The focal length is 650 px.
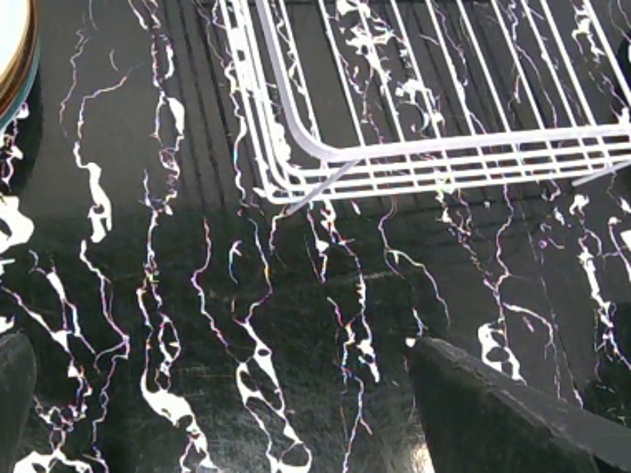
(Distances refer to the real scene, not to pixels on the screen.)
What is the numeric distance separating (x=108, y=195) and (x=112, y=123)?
50 millimetres

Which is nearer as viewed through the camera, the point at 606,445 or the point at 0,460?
the point at 606,445

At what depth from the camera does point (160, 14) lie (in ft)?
1.467

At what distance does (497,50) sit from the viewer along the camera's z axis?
54.6 centimetres

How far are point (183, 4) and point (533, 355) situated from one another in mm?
341

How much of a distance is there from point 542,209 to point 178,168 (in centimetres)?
26.8

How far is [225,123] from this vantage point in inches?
16.97

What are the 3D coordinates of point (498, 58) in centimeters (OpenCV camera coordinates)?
(14.4, -14.1, 54.3)

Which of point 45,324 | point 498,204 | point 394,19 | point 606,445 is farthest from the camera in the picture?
point 394,19

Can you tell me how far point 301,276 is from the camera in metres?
0.407

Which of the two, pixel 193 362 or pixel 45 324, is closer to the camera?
pixel 45 324

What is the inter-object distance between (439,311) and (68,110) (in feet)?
0.885

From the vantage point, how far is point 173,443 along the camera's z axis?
0.341 metres

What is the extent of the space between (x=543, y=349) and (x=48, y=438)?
12.56 inches

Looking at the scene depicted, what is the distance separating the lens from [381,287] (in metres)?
0.423

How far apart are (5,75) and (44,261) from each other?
0.103 meters

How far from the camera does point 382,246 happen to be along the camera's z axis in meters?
0.436

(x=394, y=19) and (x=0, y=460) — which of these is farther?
(x=394, y=19)

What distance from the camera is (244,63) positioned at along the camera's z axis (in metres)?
0.456

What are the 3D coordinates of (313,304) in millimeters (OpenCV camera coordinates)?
(-3, 42, 402)

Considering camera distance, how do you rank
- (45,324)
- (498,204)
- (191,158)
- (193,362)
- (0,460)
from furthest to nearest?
(498,204) → (191,158) → (193,362) → (45,324) → (0,460)

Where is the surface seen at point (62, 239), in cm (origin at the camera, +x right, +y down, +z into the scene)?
(-14.7, 0.2, 36.2)

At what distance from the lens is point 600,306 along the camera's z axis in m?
0.480
